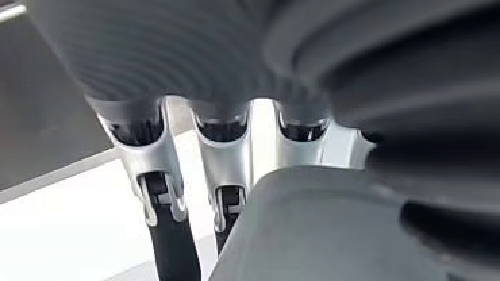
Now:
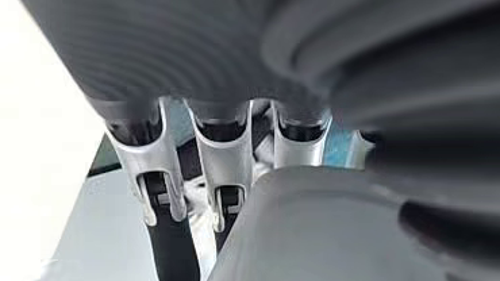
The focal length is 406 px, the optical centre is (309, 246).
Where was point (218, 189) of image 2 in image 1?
on the gripper
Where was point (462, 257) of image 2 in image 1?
on the gripper
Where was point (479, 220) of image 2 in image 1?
on the gripper
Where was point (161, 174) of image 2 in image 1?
on the gripper
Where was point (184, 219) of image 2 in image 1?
on the gripper
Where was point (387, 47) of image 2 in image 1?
on the gripper
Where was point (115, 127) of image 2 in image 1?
on the gripper
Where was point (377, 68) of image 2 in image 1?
on the gripper
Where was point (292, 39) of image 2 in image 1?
on the gripper
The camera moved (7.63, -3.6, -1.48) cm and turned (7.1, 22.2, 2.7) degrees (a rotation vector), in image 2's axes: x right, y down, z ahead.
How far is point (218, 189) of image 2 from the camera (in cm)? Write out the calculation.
In image 1: it moves with the camera, so can't triangulate
Depth ≈ 16.2 cm
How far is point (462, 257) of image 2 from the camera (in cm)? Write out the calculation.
In image 1: it moves with the camera, so can't triangulate
Depth ≈ 5.8 cm
